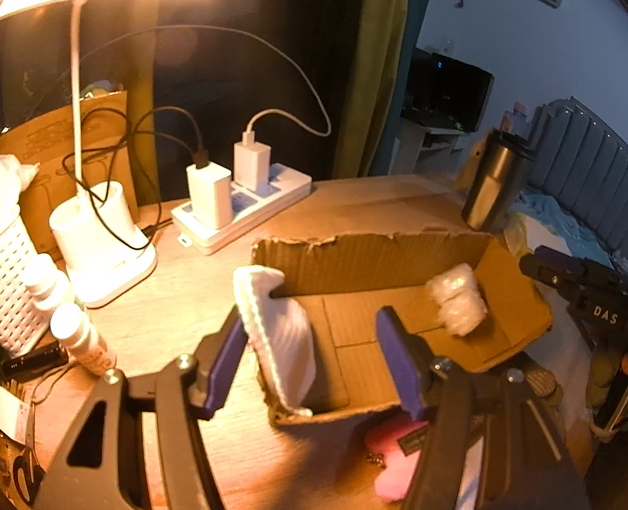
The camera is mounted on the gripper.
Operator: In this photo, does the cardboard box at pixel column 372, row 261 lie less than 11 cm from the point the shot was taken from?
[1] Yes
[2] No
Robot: [2] No
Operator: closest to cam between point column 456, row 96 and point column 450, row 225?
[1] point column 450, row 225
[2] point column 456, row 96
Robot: [1] point column 450, row 225
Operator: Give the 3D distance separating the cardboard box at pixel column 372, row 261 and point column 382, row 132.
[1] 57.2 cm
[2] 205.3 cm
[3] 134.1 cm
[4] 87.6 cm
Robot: [4] 87.6 cm
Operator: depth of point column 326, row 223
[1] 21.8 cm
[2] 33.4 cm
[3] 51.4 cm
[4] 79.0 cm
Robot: [2] 33.4 cm
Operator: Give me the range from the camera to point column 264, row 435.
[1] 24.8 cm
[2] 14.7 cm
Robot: [2] 14.7 cm
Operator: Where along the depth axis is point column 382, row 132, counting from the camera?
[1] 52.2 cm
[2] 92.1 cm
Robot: [2] 92.1 cm
